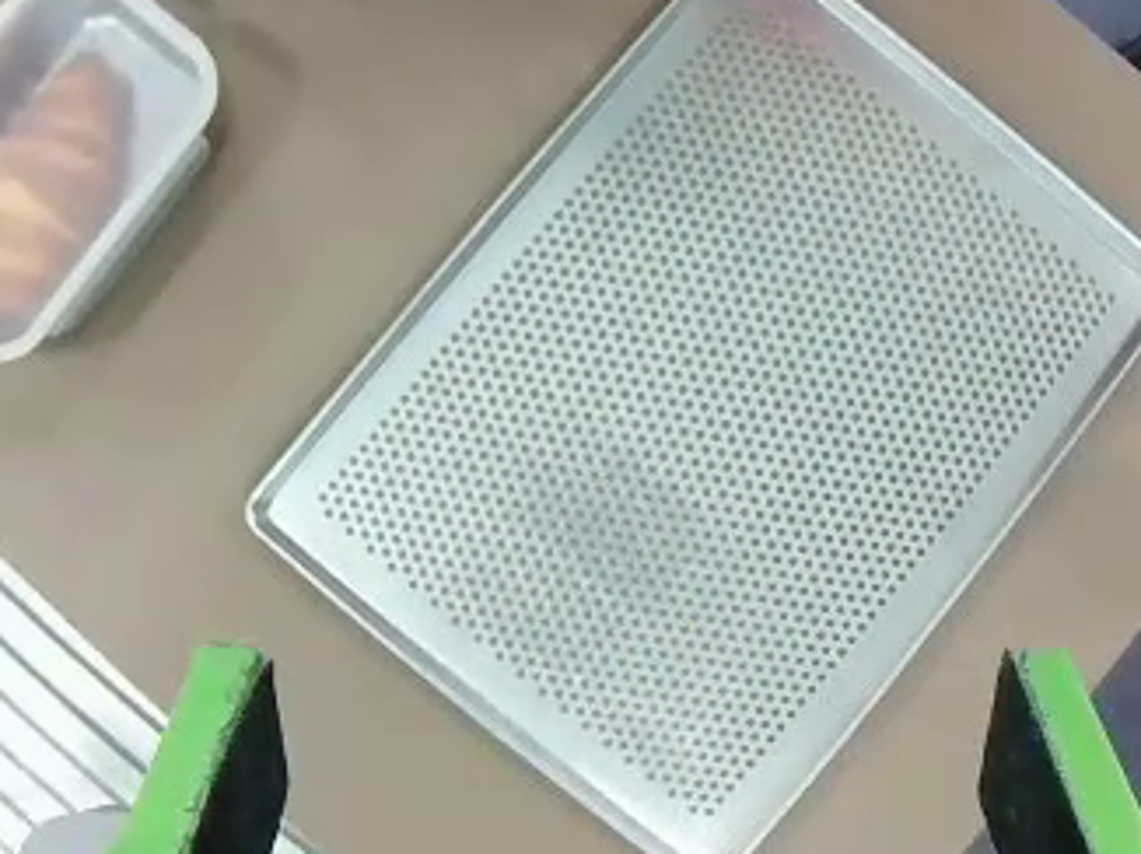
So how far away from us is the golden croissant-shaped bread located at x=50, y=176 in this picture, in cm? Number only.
59.0

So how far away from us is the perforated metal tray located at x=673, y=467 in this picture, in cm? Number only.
62.9

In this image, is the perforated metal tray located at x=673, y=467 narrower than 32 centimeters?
No.

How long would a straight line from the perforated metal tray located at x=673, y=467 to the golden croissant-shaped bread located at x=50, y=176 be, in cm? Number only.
34.8

